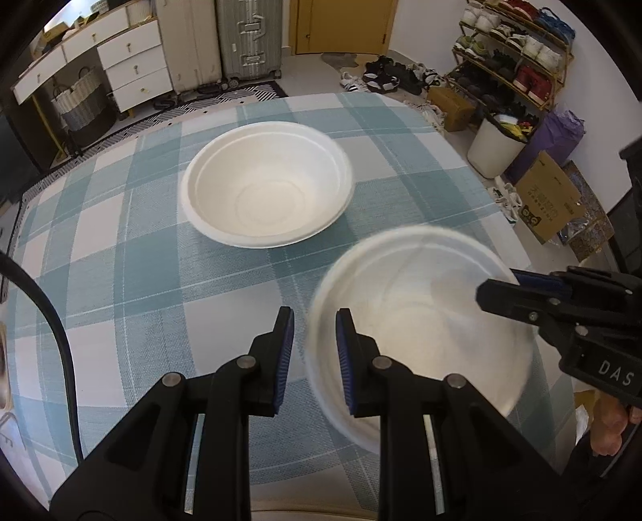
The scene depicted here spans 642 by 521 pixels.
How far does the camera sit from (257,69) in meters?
1.092

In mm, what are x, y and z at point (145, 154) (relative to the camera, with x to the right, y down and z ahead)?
(-216, -124, 244)

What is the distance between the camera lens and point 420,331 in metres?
0.147

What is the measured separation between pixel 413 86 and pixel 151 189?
1607mm

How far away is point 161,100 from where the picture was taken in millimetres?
1018

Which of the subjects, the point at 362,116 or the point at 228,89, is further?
the point at 228,89

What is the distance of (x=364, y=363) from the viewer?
0.078 meters

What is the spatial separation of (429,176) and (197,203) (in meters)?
0.239

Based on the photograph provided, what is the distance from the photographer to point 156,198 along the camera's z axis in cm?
21.2

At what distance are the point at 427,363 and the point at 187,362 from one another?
6.63 inches

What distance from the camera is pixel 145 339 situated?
0.493 ft

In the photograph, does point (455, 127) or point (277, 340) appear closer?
point (277, 340)

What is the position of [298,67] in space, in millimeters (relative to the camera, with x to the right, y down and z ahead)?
(-112, -1252, 1342)

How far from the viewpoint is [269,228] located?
203 mm

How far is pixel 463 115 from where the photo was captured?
3.348 ft

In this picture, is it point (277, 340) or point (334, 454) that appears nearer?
point (277, 340)

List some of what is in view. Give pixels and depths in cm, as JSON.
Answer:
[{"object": "blue-and-white checked tablecloth", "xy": [120, 249], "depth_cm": 18.3}]

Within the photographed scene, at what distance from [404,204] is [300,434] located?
0.709 feet
